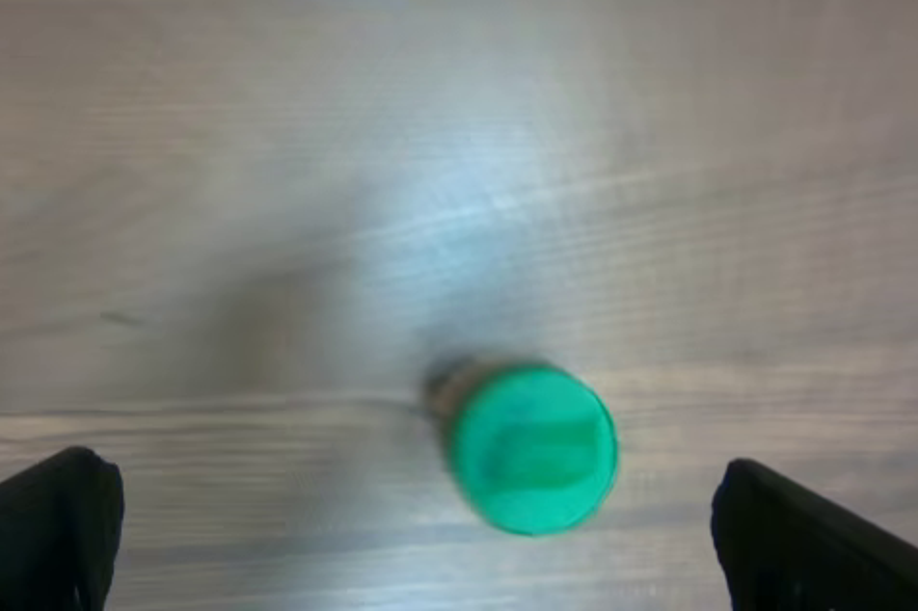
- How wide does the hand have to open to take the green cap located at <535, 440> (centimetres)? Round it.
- Approximately 7 centimetres
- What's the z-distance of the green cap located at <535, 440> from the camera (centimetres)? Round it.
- Approximately 25 centimetres
